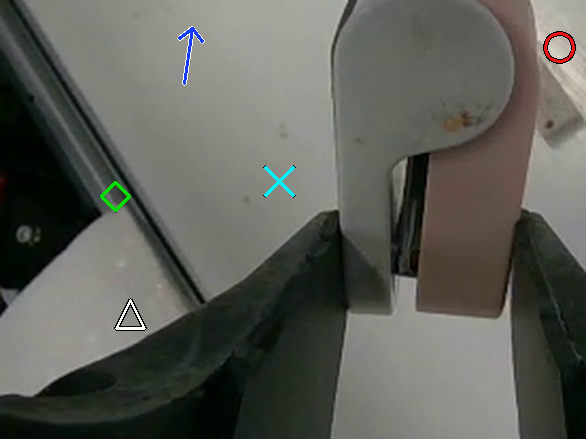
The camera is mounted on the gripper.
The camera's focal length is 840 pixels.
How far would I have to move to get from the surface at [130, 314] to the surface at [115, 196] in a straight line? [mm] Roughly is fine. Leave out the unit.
67
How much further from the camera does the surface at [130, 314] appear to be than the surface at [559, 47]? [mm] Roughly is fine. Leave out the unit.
95
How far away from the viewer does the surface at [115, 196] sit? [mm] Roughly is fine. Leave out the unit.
488
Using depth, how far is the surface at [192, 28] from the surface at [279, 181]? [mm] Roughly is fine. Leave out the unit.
114
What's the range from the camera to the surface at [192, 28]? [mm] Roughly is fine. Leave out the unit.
490
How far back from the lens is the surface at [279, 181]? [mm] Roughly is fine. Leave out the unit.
442
